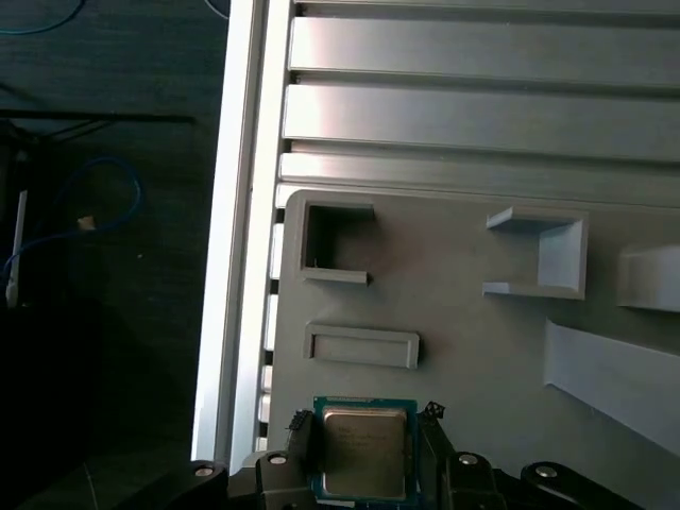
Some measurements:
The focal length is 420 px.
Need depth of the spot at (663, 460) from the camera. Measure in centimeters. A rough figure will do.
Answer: ~21 centimeters.
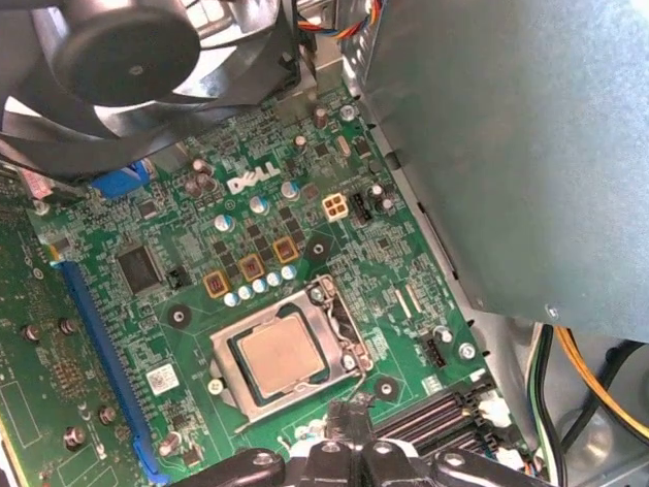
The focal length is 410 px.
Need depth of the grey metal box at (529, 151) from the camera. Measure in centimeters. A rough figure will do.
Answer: ~11 centimeters.
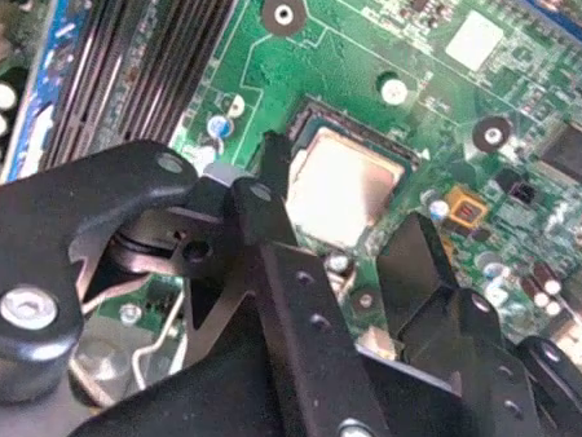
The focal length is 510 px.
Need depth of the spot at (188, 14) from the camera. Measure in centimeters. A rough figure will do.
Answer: ~13 centimeters.
